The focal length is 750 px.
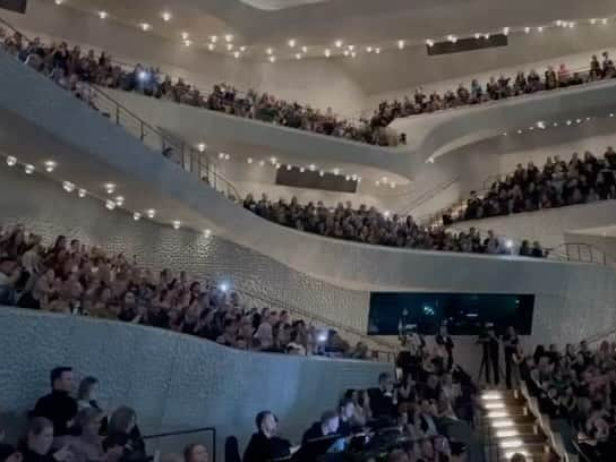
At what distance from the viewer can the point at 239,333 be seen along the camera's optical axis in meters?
9.20

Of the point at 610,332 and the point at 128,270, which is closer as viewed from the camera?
the point at 128,270

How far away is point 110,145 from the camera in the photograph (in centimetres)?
1002

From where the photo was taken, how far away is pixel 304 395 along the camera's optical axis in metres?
10.1

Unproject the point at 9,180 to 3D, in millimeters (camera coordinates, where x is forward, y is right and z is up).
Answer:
(10686, -4230, 715)

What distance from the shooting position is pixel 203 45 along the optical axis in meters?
18.1

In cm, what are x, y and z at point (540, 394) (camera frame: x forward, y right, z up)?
(1170, 364, -256)

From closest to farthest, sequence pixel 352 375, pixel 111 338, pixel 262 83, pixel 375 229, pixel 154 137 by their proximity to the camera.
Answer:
pixel 111 338 < pixel 352 375 < pixel 154 137 < pixel 375 229 < pixel 262 83

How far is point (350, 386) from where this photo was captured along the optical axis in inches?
454

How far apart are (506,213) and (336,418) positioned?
1210 cm

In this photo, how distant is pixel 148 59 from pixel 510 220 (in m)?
9.41

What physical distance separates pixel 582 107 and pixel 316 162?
7.07m

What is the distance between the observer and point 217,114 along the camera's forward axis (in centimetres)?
1516

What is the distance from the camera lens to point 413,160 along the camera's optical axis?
61.5 ft

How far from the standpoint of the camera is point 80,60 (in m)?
12.7

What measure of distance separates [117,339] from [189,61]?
1256 centimetres

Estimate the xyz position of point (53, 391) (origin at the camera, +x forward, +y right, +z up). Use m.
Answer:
(4.98, -1.68, -1.06)

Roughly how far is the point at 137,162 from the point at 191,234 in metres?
3.52

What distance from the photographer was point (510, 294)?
664 inches

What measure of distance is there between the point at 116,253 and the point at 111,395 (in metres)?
6.43

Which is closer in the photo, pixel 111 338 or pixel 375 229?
pixel 111 338

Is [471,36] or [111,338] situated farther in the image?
[471,36]

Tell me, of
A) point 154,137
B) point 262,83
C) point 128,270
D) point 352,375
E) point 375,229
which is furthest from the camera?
point 262,83
